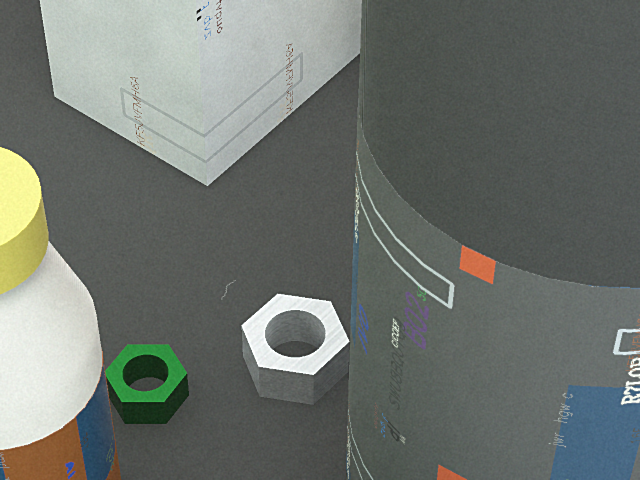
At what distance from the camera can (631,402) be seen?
0.960ft

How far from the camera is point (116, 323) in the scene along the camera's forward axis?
18.20 inches

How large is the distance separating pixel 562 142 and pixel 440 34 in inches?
0.97

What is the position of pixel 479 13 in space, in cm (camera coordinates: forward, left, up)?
(23.9, -2.3, 3.3)

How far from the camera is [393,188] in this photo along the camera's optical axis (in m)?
0.283

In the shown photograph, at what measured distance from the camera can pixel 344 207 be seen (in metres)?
0.493

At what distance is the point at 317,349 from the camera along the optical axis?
1.498 feet

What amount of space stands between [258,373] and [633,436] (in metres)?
0.156

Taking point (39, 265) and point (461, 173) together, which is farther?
point (39, 265)

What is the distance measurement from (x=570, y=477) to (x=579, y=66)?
102mm

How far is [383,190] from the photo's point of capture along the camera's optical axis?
0.945 ft

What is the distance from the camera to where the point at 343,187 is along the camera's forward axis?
1.635 ft

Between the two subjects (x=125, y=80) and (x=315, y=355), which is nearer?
(x=315, y=355)

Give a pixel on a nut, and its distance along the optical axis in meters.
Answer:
(289,327), 0.454 meters

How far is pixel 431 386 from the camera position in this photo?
1.010 ft

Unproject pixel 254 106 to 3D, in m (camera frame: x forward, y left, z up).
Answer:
(0.497, 0.020, 0.040)

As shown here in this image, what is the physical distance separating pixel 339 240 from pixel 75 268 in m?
0.077

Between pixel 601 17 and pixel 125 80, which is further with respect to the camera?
pixel 125 80
